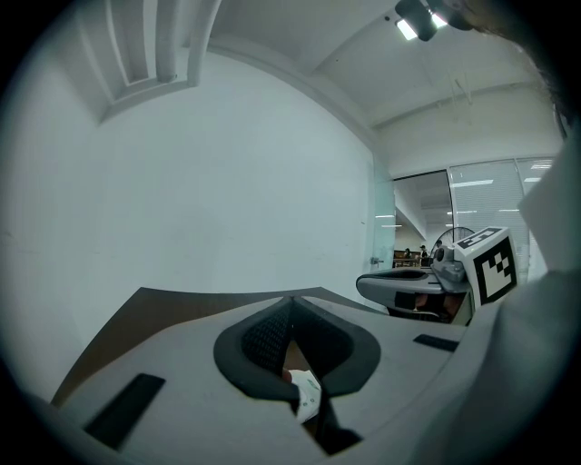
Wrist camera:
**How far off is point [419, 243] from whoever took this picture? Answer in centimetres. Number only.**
401

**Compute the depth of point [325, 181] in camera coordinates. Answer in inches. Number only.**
48

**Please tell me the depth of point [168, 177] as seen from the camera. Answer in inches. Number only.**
22

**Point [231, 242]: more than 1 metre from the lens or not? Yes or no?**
No

